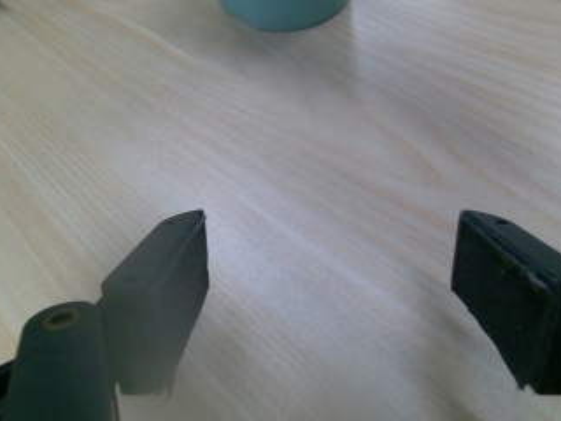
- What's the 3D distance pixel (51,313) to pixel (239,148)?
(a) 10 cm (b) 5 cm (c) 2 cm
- (a) 10 cm
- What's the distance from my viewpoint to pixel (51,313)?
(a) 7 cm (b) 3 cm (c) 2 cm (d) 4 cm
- (a) 7 cm
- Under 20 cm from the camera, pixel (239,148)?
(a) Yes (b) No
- (a) Yes
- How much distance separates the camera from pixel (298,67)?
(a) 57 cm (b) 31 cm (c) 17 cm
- (c) 17 cm
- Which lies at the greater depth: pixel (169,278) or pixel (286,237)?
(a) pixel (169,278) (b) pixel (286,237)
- (b) pixel (286,237)
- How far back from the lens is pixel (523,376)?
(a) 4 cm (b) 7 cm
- (b) 7 cm
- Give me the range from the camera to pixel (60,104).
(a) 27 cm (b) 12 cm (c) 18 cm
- (c) 18 cm
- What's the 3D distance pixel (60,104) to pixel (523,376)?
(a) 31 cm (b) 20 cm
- (b) 20 cm
